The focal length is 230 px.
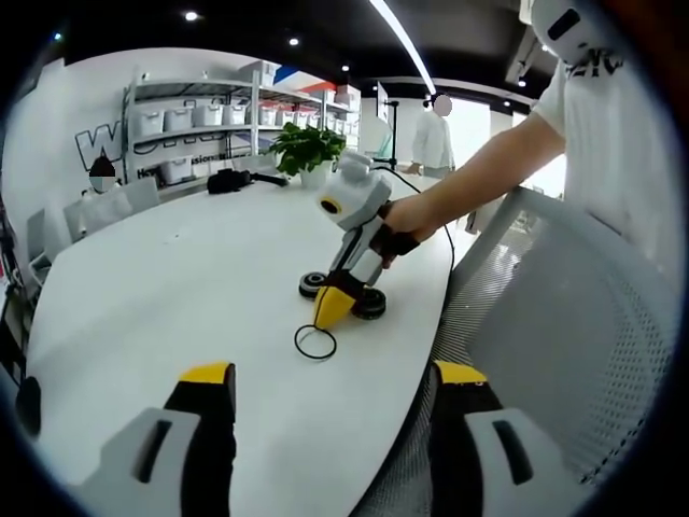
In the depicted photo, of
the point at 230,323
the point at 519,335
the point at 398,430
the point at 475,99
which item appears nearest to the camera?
the point at 398,430

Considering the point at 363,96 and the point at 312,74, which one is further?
the point at 363,96

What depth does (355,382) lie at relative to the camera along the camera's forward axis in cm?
18.7

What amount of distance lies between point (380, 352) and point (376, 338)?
20 mm

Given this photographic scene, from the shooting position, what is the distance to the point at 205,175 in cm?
211.5

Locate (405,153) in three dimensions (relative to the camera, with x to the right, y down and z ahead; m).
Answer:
(1.632, -2.713, 5.098)

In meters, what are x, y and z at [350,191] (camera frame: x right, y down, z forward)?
(0.011, -0.075, 0.235)

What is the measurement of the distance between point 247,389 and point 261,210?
1.865 ft

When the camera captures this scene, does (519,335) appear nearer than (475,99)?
Yes

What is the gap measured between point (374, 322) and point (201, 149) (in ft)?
9.71

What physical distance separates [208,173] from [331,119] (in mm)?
2442

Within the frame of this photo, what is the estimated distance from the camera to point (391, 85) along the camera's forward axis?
171.47 inches

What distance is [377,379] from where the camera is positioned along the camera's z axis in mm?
189

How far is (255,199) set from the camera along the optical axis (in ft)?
2.54

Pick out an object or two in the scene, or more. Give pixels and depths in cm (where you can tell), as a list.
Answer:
- ring [315, 343]
- wheels [370, 306]: 25.7 cm

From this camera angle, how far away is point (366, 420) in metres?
0.15

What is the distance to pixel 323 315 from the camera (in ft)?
0.77

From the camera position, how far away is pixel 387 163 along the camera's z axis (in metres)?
2.07
